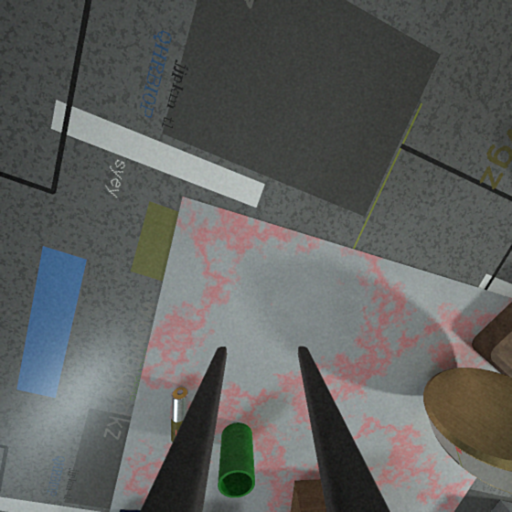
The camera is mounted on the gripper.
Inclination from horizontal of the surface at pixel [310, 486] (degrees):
90°
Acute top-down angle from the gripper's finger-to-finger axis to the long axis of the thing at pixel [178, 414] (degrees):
83°
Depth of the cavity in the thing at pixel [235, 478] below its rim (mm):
36 mm
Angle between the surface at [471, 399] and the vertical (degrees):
0°
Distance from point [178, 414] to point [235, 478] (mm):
79 mm
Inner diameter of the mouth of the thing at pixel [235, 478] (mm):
27 mm
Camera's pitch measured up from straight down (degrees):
14°
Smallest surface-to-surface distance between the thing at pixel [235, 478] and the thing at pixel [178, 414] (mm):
34 mm
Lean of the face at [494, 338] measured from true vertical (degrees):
1°
